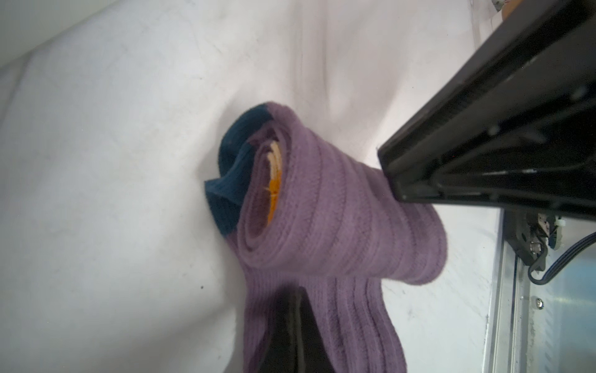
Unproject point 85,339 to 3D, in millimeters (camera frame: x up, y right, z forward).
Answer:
(-48, -68, 67)

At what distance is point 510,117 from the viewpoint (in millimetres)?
56

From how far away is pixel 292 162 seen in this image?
0.208 feet

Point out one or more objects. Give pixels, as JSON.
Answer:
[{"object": "mustard cuff", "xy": [274, 191]}]

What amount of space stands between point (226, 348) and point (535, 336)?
0.306m

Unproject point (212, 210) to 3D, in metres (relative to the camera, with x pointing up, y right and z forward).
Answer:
(-0.012, -0.035, 0.090)

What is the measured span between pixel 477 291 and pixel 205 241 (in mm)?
221

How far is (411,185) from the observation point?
0.075 meters

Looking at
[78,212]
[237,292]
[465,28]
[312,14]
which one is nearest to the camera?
[78,212]

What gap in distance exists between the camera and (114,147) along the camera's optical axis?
0.078 meters

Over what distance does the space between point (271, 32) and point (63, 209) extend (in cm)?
12.1

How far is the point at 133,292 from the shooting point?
0.075 metres

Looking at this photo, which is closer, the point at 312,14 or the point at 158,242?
the point at 158,242

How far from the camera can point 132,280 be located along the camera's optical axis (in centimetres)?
7.5

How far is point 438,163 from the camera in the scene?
0.227 feet

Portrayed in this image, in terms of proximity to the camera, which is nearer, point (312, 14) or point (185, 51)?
point (185, 51)

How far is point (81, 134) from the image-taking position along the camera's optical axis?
75 mm

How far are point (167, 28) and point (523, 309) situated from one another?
1.173ft
